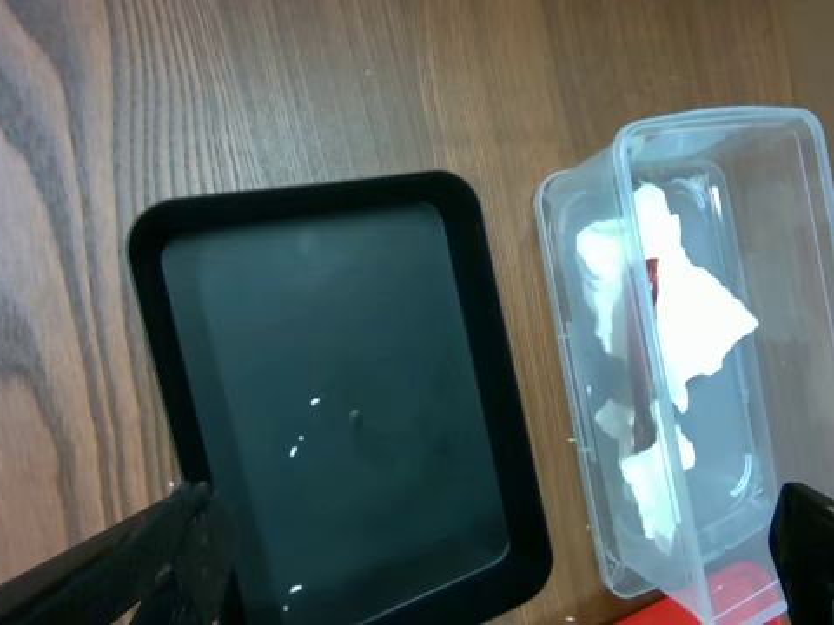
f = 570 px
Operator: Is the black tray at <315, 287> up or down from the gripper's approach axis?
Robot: Down.
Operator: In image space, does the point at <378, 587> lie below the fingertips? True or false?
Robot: True.
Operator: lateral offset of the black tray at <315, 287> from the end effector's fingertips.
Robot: 0.113 meters left.
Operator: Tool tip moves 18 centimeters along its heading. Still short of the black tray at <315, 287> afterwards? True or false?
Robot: True.
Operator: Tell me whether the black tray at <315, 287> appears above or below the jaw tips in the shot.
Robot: Above.
